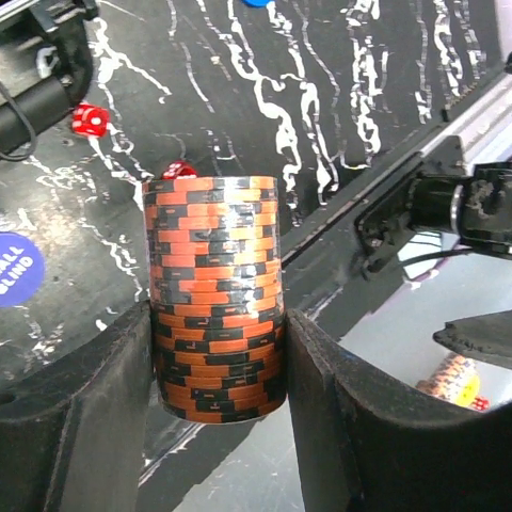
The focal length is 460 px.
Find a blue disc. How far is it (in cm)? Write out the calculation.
Location: (3, 267)
Endpoints: (3, 232), (3, 306)
Span in pixels = 306 - 232 = 74 px
Real span ≈ 4.7 cm
Distance from the camera = focal length * real span / span in pixels = 460 * 4.7 / 74 = 29.2 cm
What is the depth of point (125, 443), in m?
0.097
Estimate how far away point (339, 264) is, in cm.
47.4
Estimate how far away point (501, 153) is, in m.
0.621
